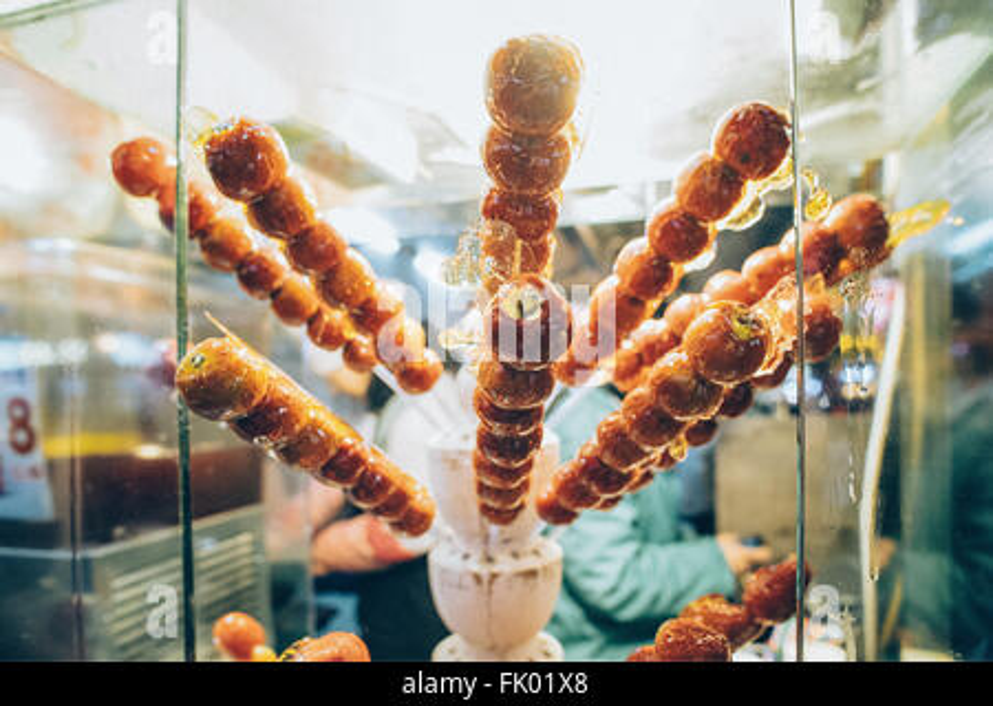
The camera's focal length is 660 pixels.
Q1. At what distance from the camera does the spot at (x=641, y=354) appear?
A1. Its depth is about 31.1 cm.

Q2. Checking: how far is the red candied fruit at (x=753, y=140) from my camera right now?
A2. I'd estimate 23.6 cm.

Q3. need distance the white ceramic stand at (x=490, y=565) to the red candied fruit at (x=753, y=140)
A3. Just about 22.5 cm.

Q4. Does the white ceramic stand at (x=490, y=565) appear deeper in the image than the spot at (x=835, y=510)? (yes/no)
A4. Yes.

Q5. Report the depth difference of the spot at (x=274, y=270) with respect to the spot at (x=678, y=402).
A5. By about 8.0 cm.

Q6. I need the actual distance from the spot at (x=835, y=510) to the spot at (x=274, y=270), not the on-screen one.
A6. ~27.5 cm

